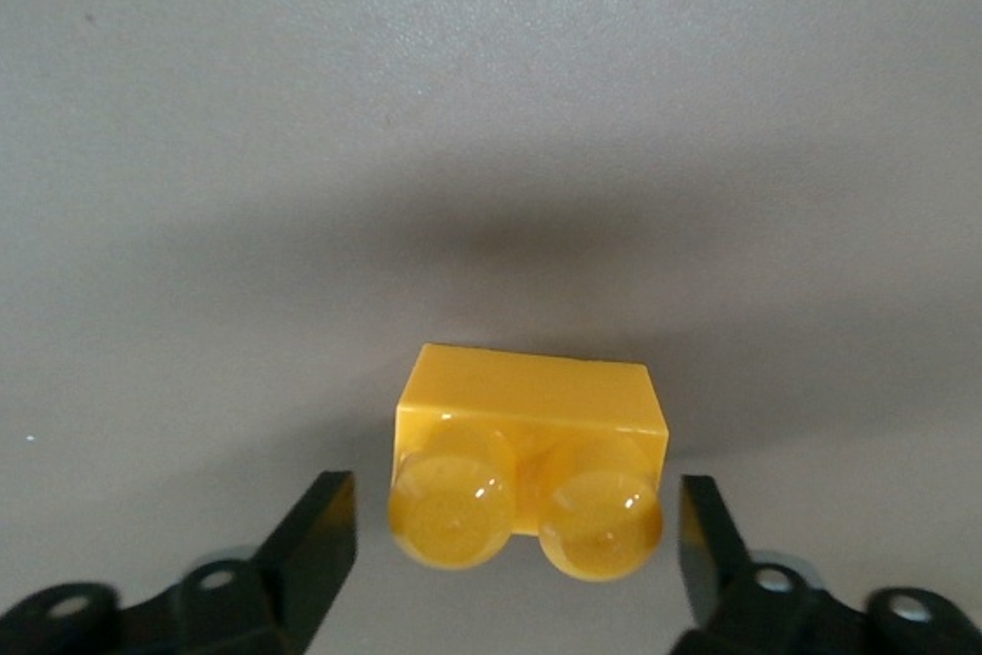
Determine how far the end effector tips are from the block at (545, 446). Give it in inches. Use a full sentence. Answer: The block at (545, 446) sits 0.9 inches from the gripper's fingertips.
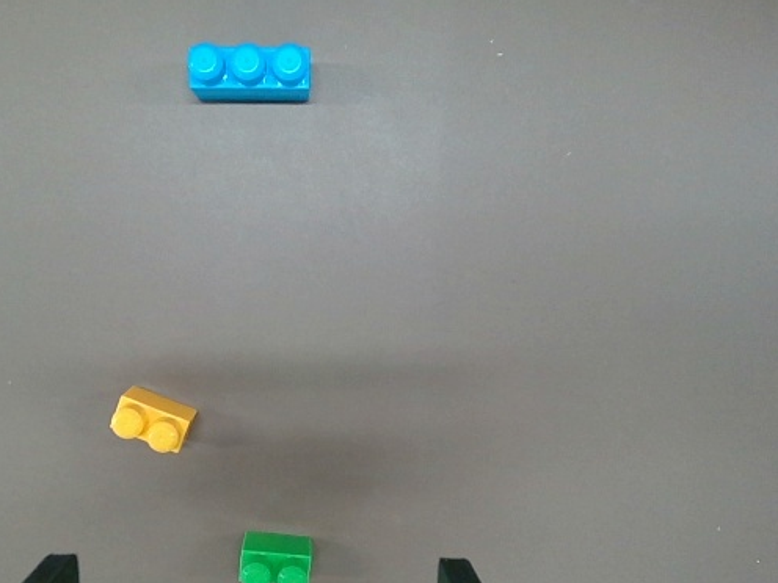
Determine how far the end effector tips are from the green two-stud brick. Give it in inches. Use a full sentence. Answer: The green two-stud brick sits 15.4 inches from the gripper's fingertips.
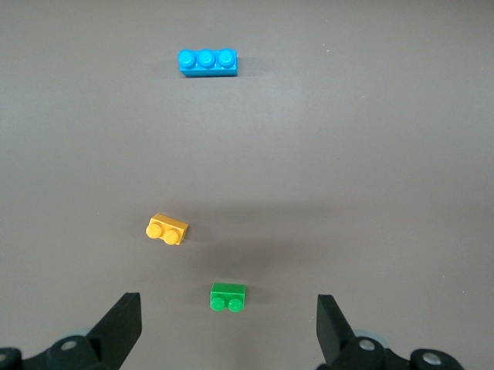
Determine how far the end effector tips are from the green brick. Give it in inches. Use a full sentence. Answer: The green brick sits 15.9 inches from the gripper's fingertips.
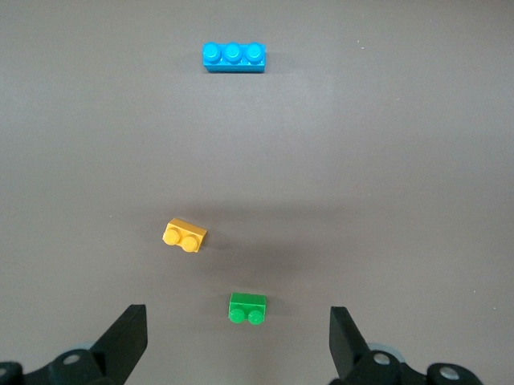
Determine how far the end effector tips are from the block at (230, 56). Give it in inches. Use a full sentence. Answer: The block at (230, 56) sits 15.7 inches from the gripper's fingertips.
